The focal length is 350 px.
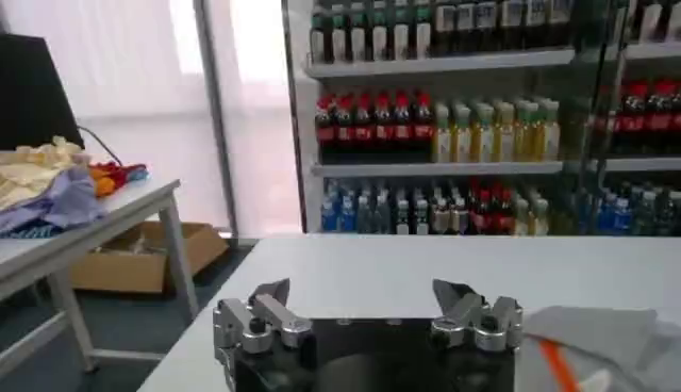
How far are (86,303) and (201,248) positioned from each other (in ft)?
2.077

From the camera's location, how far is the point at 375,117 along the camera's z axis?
4.179 feet

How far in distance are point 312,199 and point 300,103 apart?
37.3cm

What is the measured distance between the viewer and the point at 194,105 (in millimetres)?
1987

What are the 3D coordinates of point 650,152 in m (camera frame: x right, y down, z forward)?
(1.045, -0.161, 1.178)

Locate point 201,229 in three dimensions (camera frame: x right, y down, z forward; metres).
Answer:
(-0.818, 0.169, 2.049)

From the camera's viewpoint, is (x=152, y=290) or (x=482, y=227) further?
(x=152, y=290)

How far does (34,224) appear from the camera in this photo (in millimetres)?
697

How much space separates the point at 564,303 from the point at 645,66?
146.2 cm

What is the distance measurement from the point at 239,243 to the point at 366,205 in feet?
3.939

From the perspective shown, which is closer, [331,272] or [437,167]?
[331,272]

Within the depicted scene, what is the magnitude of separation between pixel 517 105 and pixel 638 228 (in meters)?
0.617

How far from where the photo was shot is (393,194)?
145.9 cm

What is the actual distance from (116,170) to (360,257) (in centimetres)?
89.4

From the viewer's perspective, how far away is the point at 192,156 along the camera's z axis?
2093mm

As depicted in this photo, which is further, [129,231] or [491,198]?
[129,231]

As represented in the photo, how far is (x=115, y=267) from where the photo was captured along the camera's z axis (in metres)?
1.840

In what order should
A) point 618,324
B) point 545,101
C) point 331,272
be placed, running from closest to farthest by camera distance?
point 618,324
point 331,272
point 545,101

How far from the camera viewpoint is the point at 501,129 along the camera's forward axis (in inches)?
47.84

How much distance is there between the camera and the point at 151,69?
1954mm

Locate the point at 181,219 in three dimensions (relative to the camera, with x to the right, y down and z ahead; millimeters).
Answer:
(-1032, 125, 2255)

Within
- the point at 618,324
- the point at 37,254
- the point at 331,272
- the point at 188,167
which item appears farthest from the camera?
the point at 188,167

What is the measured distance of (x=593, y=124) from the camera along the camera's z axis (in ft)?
3.493
